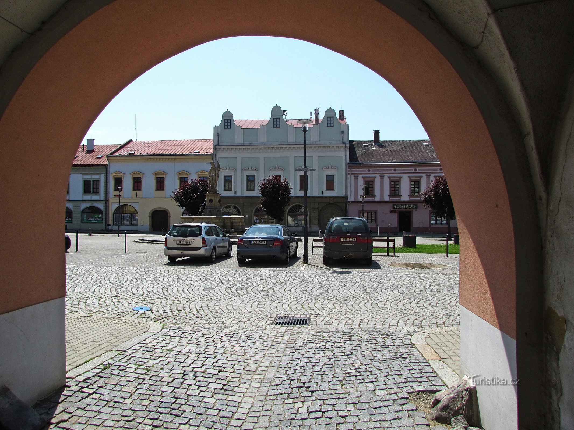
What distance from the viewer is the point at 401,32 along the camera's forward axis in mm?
2900

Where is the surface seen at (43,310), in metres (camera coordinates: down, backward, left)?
(0.84, -3.53, 2.14)

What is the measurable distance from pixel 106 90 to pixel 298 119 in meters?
48.4

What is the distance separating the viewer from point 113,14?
3031 mm

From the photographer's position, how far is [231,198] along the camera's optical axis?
49125mm

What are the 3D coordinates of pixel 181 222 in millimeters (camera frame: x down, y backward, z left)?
(692, -38969, 10234)

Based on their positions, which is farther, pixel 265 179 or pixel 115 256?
pixel 265 179

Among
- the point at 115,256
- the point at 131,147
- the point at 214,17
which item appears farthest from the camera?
the point at 131,147

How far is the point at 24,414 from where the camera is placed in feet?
9.80

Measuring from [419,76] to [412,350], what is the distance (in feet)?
10.2

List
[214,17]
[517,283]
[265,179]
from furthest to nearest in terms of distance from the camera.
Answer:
[265,179], [214,17], [517,283]

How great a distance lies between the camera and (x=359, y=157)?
4925cm

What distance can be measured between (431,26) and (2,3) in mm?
2827

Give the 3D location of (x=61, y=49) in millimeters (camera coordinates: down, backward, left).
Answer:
(-1253, -3039, 1704)

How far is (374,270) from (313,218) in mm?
34708

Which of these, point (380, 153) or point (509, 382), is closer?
point (509, 382)

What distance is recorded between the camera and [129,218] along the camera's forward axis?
2035 inches

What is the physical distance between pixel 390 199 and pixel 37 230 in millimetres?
45760

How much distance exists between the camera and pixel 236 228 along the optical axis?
28656mm

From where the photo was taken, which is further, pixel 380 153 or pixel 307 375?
pixel 380 153

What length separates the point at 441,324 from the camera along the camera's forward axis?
5.95m

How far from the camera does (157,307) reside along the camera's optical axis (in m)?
7.14

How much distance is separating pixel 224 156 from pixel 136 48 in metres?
47.0
